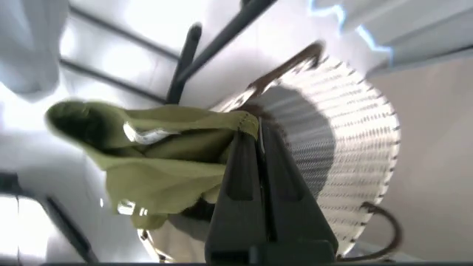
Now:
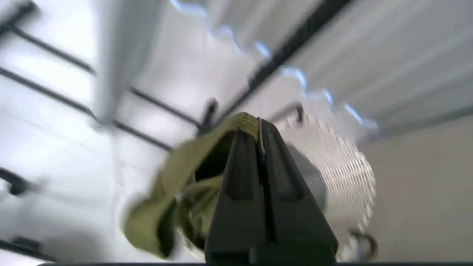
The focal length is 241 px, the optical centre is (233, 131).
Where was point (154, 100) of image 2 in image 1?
[116, 27]
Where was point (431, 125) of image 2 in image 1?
[463, 54]
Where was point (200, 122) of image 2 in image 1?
[181, 56]
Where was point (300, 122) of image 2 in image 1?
[314, 66]
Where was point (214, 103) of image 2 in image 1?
[199, 30]
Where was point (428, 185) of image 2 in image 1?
[443, 125]
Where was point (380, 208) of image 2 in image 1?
hidden
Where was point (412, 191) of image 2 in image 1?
[423, 131]
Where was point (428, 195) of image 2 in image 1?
[440, 136]
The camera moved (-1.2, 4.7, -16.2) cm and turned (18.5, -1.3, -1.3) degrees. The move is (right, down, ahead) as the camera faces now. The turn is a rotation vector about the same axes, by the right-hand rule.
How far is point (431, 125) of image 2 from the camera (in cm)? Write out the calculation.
Same point in image 1: (463, 54)
Lens distortion: too large to triangulate
Estimated depth ≈ 108.1 cm
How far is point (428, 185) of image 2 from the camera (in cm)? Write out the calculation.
Same point in image 1: (443, 125)
Lens distortion: too large to triangulate
Estimated depth ≈ 98.7 cm
